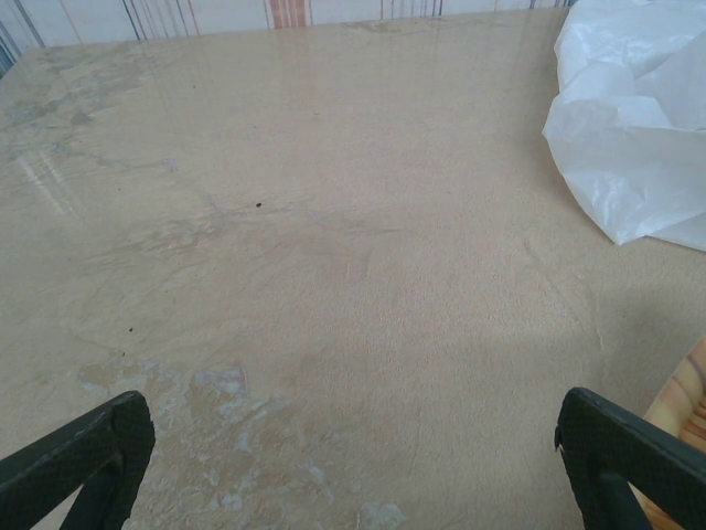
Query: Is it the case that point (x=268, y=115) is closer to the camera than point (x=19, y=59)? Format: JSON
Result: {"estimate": true}
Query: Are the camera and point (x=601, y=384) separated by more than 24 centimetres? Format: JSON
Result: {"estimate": false}
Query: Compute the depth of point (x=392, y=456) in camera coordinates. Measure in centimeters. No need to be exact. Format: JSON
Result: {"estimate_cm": 16}
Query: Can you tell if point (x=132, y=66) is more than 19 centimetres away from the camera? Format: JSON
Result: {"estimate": true}
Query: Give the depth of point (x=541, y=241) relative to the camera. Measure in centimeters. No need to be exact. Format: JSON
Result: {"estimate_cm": 22}
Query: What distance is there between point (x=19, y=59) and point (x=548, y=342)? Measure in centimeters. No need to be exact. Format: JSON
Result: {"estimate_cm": 48}
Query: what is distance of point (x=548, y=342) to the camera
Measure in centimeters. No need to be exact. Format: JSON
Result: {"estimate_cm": 18}
